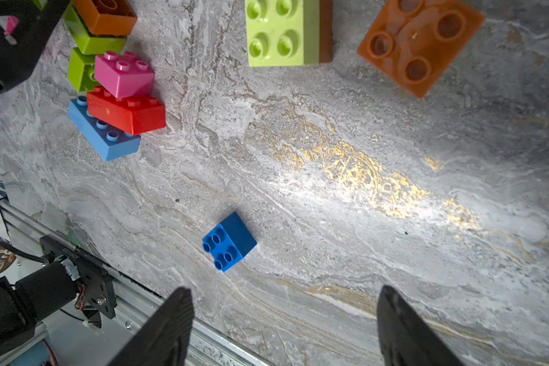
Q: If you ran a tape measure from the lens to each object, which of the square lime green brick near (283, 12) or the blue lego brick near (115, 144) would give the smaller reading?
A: the square lime green brick
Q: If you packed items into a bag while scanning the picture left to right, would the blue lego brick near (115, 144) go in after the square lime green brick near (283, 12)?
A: no
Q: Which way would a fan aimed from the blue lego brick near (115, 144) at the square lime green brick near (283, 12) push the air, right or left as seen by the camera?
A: right
